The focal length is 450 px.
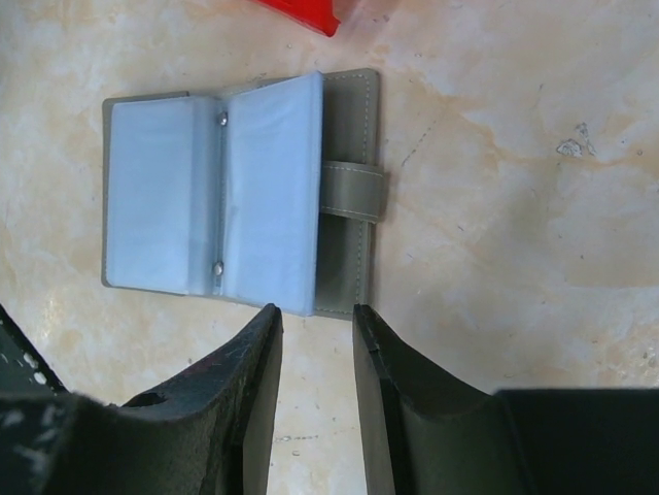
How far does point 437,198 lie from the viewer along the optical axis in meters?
0.173

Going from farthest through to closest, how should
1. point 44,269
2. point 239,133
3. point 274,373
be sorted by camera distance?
point 44,269 > point 239,133 > point 274,373

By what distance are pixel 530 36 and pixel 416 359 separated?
0.128 metres

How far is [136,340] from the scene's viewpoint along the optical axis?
25.3 centimetres

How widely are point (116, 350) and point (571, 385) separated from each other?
237 millimetres

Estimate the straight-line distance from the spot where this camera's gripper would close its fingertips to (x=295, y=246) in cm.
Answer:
3.8

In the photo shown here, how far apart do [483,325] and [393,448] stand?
11.0cm

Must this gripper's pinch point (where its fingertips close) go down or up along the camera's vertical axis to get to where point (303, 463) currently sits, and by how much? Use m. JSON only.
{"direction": "down", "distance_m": 0.078}

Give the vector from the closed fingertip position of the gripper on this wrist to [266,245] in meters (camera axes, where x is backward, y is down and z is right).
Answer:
(-0.042, -0.022, -0.023)

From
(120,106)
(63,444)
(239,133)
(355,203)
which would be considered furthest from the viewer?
(120,106)

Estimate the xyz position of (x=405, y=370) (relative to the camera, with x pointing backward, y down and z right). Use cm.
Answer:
(-8.8, 2.4, 1.5)

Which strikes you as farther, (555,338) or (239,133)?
(239,133)

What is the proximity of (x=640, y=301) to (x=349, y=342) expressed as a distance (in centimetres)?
10.8

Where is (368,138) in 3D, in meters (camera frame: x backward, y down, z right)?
(-0.186, -0.045, 0.016)

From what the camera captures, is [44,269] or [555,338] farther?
[44,269]

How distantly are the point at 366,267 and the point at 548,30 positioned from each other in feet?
0.358

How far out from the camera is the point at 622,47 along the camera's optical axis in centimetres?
14.4

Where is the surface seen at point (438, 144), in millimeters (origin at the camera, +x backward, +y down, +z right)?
(-173, -40, 42)

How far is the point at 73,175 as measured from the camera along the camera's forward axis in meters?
0.277

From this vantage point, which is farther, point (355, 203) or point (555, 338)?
point (355, 203)

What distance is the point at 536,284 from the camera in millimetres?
158

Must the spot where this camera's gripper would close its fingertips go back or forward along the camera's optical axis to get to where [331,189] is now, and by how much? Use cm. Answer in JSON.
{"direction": "forward", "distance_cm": 3.3}

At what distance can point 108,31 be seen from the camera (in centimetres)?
25.9

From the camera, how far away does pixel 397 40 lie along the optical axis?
0.179m

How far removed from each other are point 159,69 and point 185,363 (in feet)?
0.521

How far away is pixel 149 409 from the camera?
0.213 ft

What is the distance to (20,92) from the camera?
0.989ft
